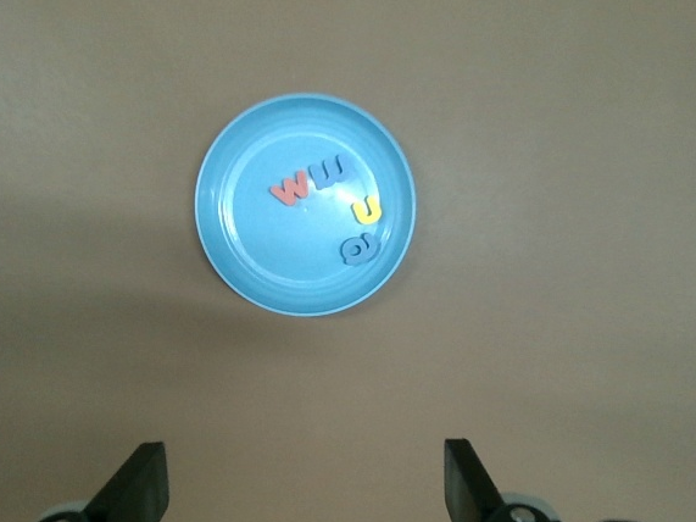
3D dist the surface at (413, 81) to the surface at (535, 396): 331 mm
depth to the surface at (142, 315): 441 mm
camera depth of the surface at (157, 167): 429 mm
